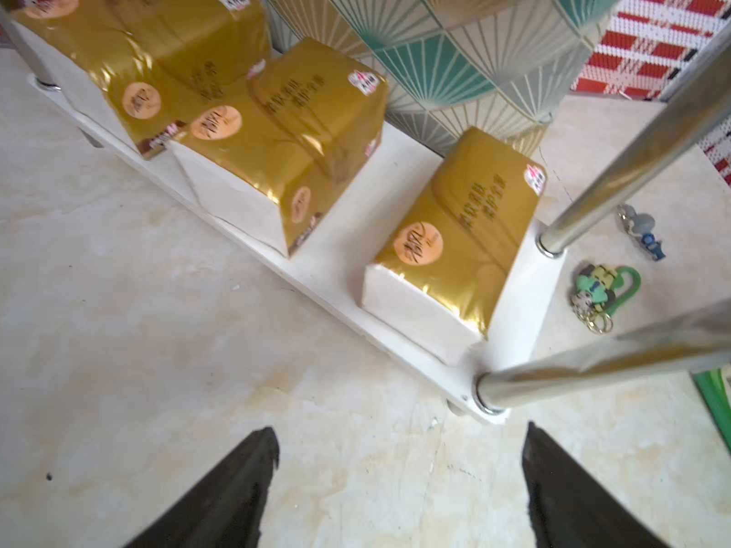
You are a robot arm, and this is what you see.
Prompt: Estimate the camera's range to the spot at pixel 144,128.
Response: Approximately 26.4 cm.

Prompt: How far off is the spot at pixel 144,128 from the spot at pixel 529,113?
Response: Approximately 35.1 cm.

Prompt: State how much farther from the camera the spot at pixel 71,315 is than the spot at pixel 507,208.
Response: Approximately 8.5 cm.

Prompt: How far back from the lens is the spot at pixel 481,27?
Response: Approximately 23.5 cm.

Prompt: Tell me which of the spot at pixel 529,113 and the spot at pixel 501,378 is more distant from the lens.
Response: The spot at pixel 529,113.

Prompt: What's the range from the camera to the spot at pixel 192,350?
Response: Approximately 28.6 cm.

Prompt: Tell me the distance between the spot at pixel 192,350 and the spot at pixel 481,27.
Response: Approximately 34.9 cm.

